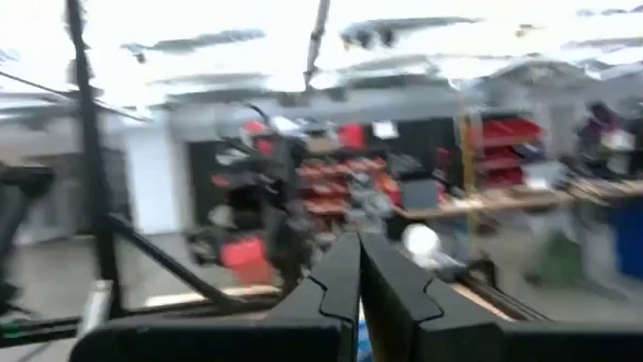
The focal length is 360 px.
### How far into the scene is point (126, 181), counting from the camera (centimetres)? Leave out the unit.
430.0

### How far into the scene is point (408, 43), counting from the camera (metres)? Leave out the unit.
4.122

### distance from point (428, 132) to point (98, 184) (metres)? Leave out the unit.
3.732

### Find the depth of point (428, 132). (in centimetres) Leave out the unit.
399.7

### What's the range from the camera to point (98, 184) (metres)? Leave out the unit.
0.689

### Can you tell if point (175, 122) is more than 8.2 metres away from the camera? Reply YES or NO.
NO

